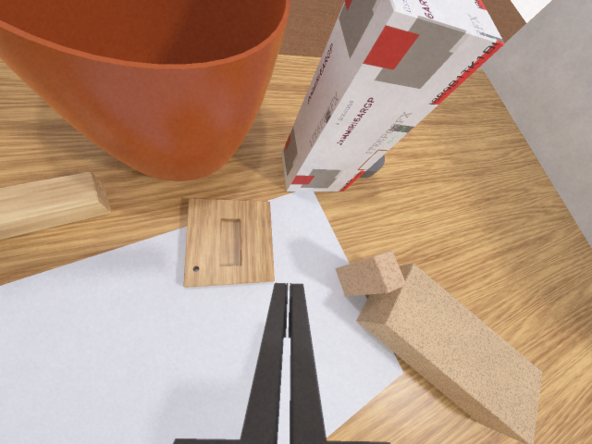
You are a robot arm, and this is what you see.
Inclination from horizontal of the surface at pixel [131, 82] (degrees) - 89°
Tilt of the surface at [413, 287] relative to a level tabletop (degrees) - 0°
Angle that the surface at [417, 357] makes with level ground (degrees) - 89°
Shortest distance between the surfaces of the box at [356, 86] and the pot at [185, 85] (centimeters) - 3.2 cm
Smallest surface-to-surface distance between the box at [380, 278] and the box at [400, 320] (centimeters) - 1.2 cm
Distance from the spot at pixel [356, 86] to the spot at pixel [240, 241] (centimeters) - 17.4 cm
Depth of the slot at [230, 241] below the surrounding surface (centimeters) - 0.9 cm
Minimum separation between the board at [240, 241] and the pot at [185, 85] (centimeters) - 2.1 cm
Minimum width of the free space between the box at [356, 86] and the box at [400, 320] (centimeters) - 10.9 cm
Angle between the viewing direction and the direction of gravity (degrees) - 26°
